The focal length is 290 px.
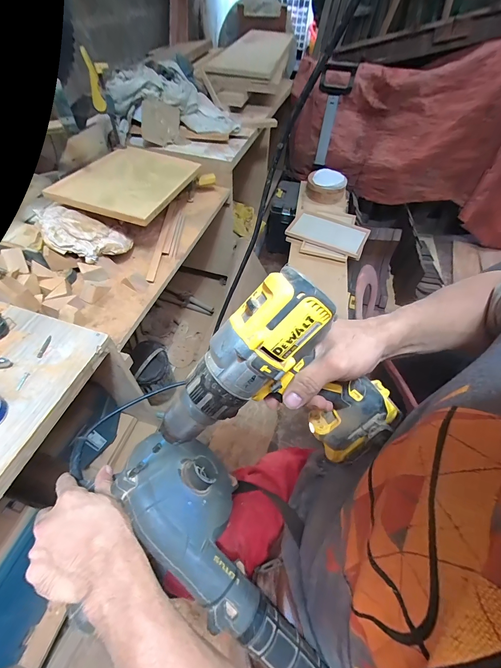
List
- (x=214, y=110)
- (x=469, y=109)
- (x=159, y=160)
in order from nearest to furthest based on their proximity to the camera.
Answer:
(x=159, y=160) < (x=214, y=110) < (x=469, y=109)

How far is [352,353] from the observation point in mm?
264

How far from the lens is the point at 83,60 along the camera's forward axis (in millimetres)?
833

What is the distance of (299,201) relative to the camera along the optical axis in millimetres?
1816

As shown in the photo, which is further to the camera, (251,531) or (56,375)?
(56,375)

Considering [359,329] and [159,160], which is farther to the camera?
[159,160]

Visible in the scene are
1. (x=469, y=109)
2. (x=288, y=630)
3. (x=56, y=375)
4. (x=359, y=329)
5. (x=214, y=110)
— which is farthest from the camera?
(x=469, y=109)

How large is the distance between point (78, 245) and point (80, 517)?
2.283 feet

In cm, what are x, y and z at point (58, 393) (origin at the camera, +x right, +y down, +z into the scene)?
(-34.0, 10.6, 50.8)

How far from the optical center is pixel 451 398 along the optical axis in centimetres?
21.5

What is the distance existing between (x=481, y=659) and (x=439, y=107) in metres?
2.343

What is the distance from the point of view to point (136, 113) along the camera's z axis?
1.112 metres

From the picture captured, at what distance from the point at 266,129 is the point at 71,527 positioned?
5.456ft

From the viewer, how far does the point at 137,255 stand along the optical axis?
883mm

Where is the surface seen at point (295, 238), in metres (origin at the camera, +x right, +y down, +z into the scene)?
(0.241, -0.513, 1.547)

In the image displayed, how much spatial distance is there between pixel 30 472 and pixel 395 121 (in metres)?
2.548

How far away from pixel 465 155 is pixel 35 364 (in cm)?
275.3

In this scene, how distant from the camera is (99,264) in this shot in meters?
0.807

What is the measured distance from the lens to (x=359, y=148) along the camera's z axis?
1.860 m

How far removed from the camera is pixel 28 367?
0.537 meters

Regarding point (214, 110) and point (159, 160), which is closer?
point (159, 160)

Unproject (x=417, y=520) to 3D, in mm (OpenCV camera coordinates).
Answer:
(126, 141, 217)
